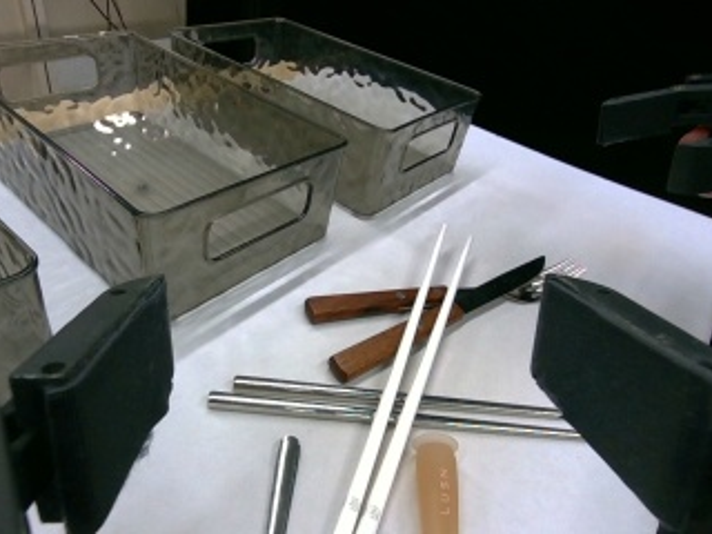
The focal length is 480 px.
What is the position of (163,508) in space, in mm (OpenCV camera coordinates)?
(-78, 99, 189)

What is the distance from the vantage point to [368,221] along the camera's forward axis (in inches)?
15.22

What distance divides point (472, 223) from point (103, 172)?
30.4 cm

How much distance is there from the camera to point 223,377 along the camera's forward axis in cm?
24.5

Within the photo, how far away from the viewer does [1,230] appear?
188mm

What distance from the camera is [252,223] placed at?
35.1 centimetres

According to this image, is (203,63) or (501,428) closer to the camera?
(501,428)

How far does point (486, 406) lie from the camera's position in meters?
0.263

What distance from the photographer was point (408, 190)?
0.420 meters

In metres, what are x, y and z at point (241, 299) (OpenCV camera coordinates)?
(-0.070, 0.020, 0.291)

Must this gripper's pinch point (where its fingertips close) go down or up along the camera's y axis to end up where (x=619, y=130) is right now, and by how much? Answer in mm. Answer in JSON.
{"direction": "up", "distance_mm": 86}

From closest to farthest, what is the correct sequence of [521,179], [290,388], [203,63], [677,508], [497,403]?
1. [677,508]
2. [290,388]
3. [497,403]
4. [203,63]
5. [521,179]

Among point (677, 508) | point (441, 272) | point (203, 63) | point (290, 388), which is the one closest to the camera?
point (677, 508)

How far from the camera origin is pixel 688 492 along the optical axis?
0.070 m

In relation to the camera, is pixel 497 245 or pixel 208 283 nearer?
pixel 208 283

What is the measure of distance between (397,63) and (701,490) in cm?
47.1

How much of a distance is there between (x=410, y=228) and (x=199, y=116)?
20.3 cm

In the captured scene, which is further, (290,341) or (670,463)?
(290,341)

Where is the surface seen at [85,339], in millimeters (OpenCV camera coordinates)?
(-40, 11, 68)

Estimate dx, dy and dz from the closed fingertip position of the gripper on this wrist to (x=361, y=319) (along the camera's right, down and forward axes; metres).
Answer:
(0.002, 0.026, 0.186)

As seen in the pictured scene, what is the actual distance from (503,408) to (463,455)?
0.040 metres

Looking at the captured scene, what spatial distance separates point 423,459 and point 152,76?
1.282ft

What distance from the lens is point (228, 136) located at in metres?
0.389

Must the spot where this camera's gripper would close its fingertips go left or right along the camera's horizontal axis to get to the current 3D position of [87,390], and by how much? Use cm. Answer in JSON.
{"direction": "left", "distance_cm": 3.7}

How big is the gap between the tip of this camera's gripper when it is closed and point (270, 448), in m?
0.139

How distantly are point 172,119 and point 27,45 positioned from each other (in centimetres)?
12.2

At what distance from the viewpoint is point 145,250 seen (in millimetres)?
226
